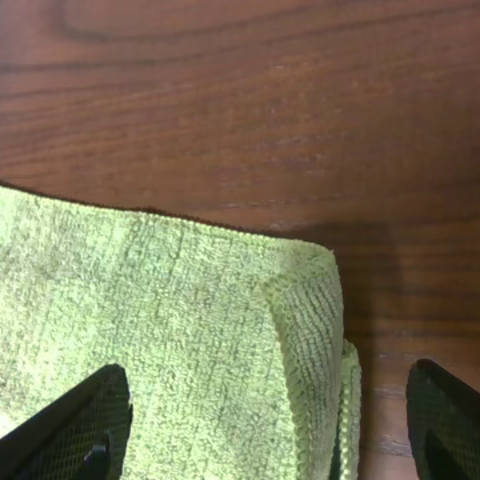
Operator: Give the lateral move that would center the gripper on the green cloth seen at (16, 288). Measure in mm.
Robot: left 117 millimetres
Operator: What's the forward offset of the green cloth from the fingertips along the tool axis? Measure in mm.
Robot: 105 millimetres
